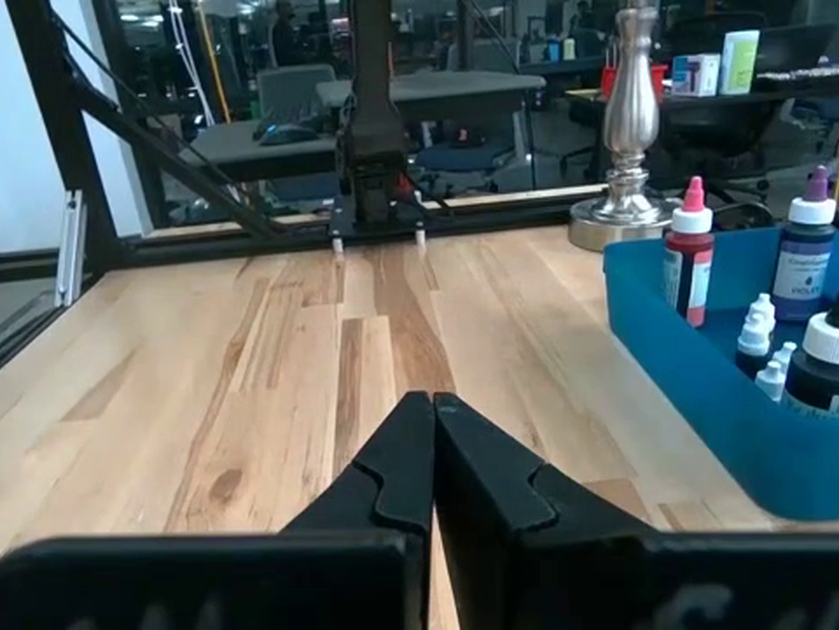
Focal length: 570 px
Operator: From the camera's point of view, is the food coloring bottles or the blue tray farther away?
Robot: The food coloring bottles.
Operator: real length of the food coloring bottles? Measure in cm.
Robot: 11.9 centimetres.
